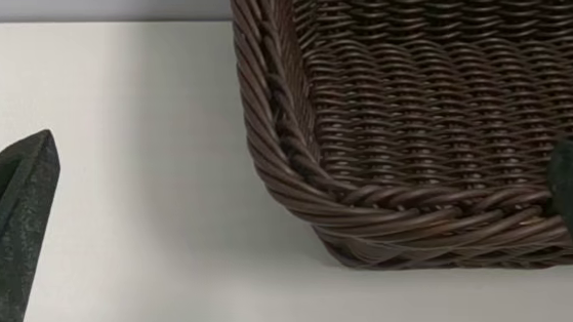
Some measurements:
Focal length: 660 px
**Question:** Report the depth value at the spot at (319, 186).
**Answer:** Around 19.5 centimeters

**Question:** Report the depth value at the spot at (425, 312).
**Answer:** Around 28.0 centimeters

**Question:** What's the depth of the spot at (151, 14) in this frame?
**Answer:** Around 37.6 centimeters

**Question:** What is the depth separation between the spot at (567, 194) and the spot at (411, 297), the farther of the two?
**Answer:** Around 16.5 centimeters

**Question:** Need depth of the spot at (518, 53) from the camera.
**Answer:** Around 35.9 centimeters

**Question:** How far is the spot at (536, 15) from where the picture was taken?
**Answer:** Around 35.9 centimeters

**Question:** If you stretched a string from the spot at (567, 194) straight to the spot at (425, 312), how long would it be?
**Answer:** Around 17.1 centimeters

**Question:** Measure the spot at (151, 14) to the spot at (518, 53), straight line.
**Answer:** Around 20.2 centimeters

